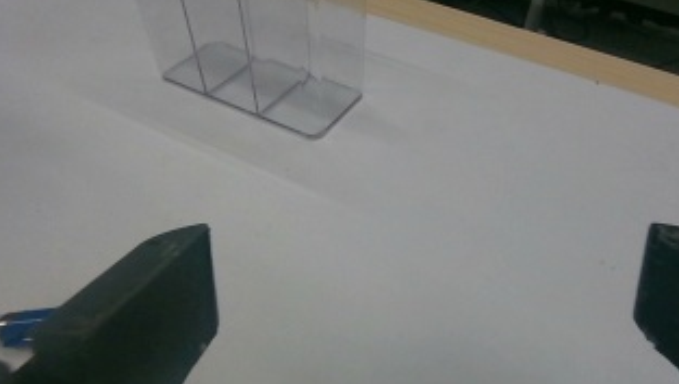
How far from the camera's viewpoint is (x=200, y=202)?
0.248 meters

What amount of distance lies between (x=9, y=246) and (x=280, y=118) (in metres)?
0.148

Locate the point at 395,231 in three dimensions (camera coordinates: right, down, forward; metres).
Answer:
(0.029, 0.020, 0.234)

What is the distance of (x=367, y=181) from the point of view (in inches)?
10.20

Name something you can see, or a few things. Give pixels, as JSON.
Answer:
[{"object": "clear holder", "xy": [259, 29]}]

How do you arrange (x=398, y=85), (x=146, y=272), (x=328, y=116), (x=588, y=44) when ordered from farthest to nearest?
(x=588, y=44)
(x=398, y=85)
(x=328, y=116)
(x=146, y=272)

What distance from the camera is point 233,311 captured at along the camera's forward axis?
0.203 m

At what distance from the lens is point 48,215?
242 mm

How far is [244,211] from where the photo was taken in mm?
244

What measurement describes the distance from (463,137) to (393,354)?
0.149 metres

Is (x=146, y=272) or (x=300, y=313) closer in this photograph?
(x=146, y=272)

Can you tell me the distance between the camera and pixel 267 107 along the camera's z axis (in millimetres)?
288

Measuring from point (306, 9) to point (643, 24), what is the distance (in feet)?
6.297

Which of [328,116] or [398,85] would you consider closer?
[328,116]

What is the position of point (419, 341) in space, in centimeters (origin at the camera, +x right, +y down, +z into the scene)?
(3.4, 6.3, 19.2)

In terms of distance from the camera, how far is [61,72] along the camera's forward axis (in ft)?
1.092

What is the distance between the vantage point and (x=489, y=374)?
0.181 metres

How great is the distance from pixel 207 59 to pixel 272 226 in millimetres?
117
